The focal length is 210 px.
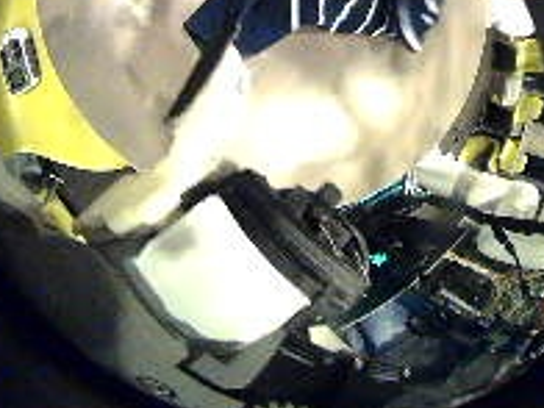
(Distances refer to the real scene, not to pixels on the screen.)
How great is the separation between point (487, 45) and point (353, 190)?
2899mm

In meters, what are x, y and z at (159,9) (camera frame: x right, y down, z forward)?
(-0.110, -0.138, 0.119)

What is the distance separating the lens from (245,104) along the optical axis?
0.199 meters

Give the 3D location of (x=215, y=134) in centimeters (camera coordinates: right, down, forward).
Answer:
(-5.9, -6.4, 21.4)

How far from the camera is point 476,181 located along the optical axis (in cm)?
37.1

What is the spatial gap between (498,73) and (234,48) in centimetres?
366.5

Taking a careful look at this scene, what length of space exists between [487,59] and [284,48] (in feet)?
10.016

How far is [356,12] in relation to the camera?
0.125m

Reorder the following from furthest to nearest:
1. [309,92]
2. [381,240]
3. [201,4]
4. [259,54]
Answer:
[381,240]
[309,92]
[259,54]
[201,4]

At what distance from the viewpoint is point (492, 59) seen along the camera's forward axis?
4.543 feet

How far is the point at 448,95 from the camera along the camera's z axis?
307mm

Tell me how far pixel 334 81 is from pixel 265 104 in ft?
0.286

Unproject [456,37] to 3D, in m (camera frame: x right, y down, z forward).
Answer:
(0.367, -0.258, 0.222)

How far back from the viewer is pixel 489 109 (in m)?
1.948

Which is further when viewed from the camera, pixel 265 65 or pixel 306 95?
pixel 306 95

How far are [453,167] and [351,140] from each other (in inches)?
13.50

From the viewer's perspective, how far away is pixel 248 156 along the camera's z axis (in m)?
0.243

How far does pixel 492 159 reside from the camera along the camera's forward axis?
1.848 m

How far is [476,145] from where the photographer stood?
1987mm

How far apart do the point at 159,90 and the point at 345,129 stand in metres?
0.222

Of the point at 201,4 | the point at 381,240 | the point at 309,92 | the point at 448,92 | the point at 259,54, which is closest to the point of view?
the point at 201,4
